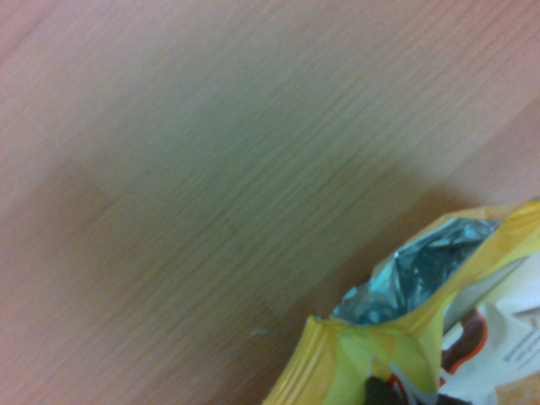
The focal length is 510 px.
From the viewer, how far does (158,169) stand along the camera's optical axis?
0.406ft

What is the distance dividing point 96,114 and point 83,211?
2.3 cm

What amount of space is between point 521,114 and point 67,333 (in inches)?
4.96

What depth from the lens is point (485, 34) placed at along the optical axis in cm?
12.8

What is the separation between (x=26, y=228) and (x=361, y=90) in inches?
3.42

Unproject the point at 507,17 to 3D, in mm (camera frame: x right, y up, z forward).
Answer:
(59, 46, 128)

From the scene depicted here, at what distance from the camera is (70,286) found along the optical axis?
125 millimetres

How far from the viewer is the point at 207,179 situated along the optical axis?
12.5 centimetres

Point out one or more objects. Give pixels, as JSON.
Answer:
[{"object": "bag", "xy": [422, 338]}]

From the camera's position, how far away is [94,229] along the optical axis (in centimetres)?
12.4

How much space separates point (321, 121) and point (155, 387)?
79mm

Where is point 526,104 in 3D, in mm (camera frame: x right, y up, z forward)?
(65, 25, 131)

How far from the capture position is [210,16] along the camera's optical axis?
0.121m

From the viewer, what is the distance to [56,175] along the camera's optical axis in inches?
4.78

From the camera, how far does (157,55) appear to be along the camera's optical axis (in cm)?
12.1
